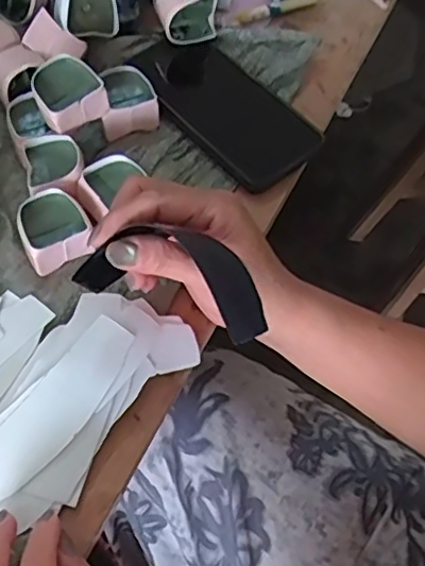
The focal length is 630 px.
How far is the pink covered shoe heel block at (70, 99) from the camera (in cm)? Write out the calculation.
Edges: (51, 58), (82, 126)
Actual span: about 5.4 cm
Span in pixels = sqrt((82 - 51)^2 + (126 - 58)^2) = 75 px
Distance from the camera = focal length * actual span / span in pixels = 630 * 5.4 / 75 = 45.4 cm
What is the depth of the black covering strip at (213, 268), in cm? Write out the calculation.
Edges: (83, 262), (267, 329)
Actual span: about 10.6 cm
Span in pixels = sqrt((267 - 83)^2 + (329 - 262)^2) = 196 px
Distance from the camera = focal length * actual span / span in pixels = 630 * 10.6 / 196 = 34.1 cm
